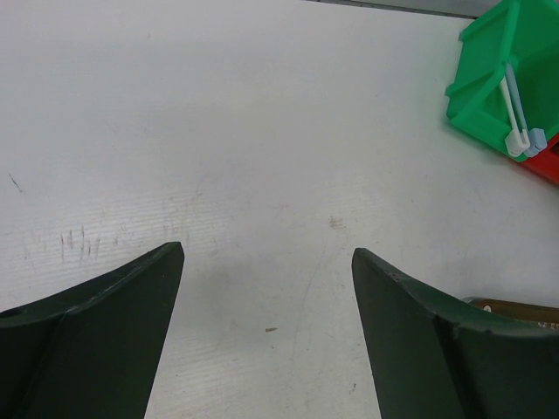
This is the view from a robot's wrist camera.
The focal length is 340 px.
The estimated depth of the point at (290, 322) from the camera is 34.5 centimeters.
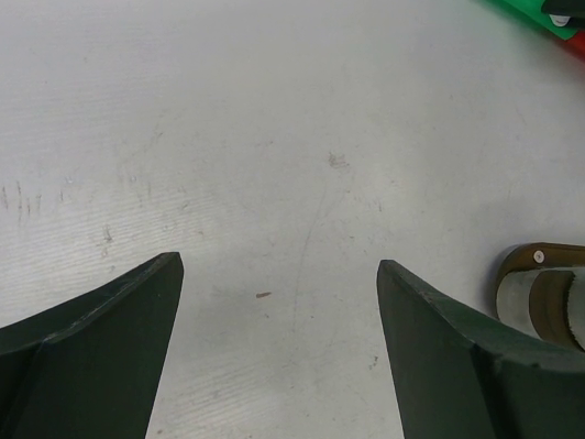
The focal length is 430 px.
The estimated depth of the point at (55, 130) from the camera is 31.2 centimeters.
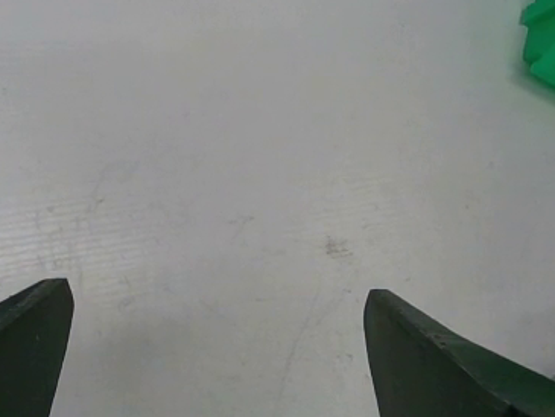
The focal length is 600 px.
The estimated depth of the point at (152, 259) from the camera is 33.2 centimeters.
